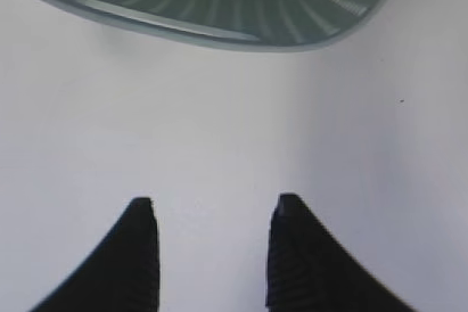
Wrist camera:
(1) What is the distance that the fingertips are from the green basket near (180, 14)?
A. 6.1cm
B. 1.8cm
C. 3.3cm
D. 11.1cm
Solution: D
